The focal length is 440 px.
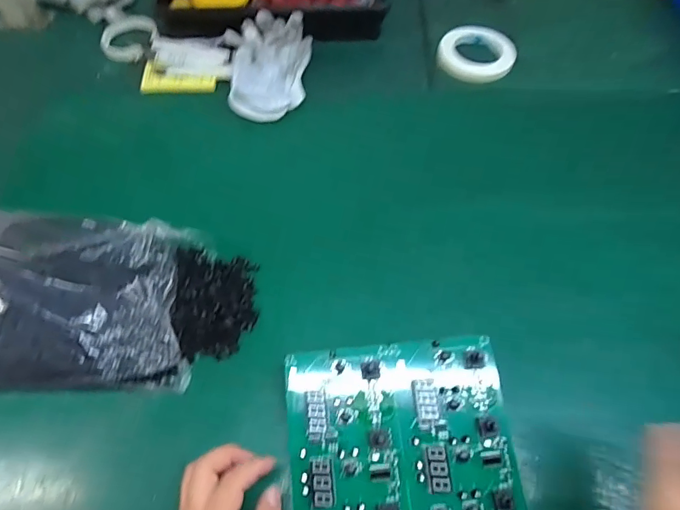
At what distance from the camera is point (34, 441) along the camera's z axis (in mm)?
413

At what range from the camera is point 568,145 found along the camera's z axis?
60.8 cm

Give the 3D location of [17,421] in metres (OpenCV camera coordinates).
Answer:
(-0.311, 0.161, 0.423)

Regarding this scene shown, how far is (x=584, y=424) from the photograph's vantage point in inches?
19.49

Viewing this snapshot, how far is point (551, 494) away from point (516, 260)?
295 mm

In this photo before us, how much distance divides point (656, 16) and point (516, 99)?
387mm

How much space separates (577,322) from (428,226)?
0.259m

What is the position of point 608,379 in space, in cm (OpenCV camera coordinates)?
(29.9, 13.8, 48.5)

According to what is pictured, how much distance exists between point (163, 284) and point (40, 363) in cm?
13.4

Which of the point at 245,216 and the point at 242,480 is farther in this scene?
the point at 245,216

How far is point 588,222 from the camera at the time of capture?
1.858 feet

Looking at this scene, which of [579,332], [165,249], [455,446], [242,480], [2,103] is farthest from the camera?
[2,103]

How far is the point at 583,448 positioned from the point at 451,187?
398 millimetres

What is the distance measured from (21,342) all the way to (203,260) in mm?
186

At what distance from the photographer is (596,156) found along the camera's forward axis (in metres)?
0.579

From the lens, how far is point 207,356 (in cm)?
45.4

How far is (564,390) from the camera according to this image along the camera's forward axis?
0.526 metres

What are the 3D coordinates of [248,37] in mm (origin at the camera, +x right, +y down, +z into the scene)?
(-145, -346, 705)

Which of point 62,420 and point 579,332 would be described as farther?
point 579,332

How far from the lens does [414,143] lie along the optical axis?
719 millimetres

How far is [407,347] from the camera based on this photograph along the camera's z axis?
0.429m

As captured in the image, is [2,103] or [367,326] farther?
[2,103]

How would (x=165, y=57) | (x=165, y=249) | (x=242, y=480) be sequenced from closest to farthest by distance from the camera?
1. (x=242, y=480)
2. (x=165, y=249)
3. (x=165, y=57)
